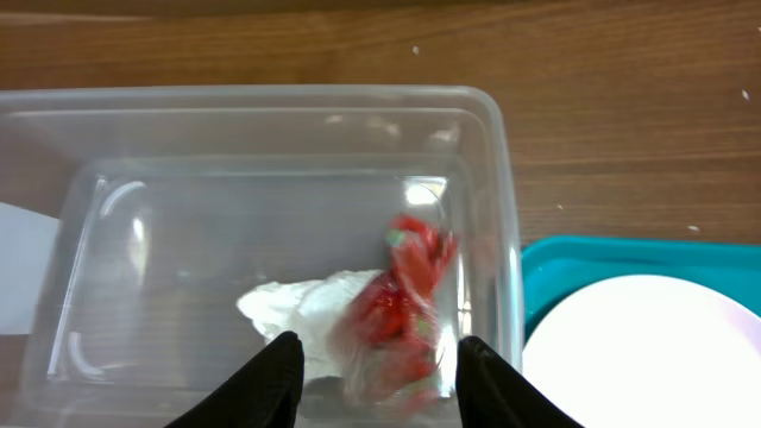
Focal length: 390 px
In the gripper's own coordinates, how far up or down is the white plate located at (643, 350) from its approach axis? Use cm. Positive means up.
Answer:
-12.1
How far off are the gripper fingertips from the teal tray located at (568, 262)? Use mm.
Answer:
226
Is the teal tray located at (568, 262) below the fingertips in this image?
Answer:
no
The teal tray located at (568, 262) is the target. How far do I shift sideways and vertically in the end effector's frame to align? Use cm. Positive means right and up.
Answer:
13.5, -8.0
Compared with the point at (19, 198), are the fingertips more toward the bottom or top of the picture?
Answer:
bottom
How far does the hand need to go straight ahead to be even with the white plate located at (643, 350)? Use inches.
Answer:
4.7
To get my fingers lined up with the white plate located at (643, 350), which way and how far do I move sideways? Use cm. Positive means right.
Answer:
17.6
